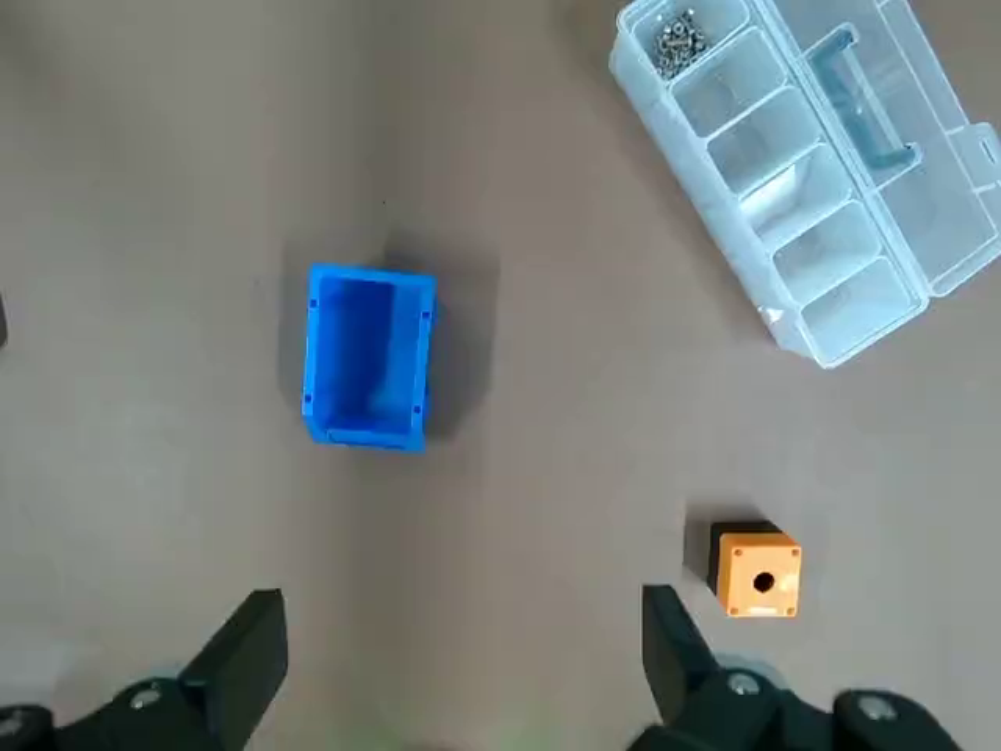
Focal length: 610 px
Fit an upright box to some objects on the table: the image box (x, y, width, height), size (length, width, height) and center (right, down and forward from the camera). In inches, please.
1. orange and black block: [707, 521, 95, 97], [3.3, 3.1, 2.4], [10.3, 7.9, 25.0] in
2. blue plastic box: [302, 264, 134, 188], [6.8, 4.5, 3.1], [-4.8, -0.6, 23.5] in

